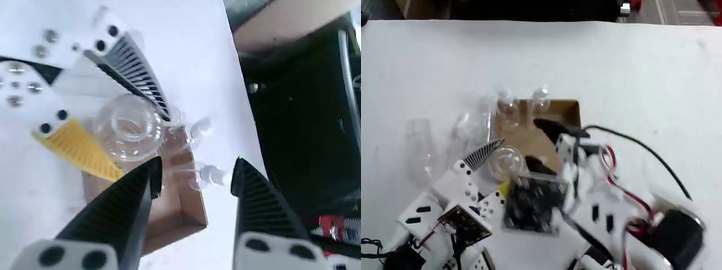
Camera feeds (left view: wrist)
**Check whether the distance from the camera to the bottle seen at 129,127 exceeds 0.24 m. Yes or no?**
No

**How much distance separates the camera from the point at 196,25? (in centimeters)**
Approximately 60.7 cm

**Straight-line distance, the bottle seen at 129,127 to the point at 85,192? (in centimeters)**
Approximately 21.4 cm

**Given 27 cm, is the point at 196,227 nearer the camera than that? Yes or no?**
No

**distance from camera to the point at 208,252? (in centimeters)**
Approximately 42.7 cm

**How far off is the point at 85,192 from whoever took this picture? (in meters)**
Approximately 0.347 m

